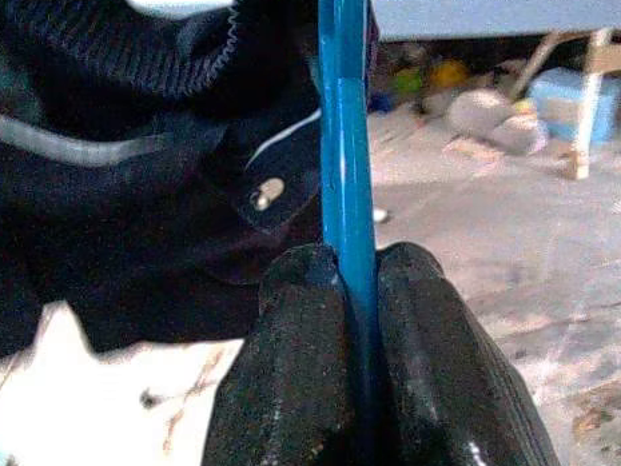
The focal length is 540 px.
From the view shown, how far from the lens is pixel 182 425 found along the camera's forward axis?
1.010 meters

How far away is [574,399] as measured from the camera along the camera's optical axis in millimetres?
990

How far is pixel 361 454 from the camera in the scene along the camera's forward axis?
0.068m

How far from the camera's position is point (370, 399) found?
2.78 inches

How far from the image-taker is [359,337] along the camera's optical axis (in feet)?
0.251

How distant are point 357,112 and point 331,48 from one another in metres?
0.016

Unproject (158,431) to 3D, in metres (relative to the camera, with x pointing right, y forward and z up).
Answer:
(-0.278, 0.999, -0.366)

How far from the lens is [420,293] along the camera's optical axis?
0.073 meters

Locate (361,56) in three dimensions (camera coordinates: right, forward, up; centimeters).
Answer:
(1.0, 10.5, 3.4)

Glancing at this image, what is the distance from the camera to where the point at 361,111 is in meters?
0.104

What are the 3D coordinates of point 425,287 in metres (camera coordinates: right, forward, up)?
(0.016, 0.075, -0.008)

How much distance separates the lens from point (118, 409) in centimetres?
104.3

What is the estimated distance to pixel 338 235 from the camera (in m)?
0.089
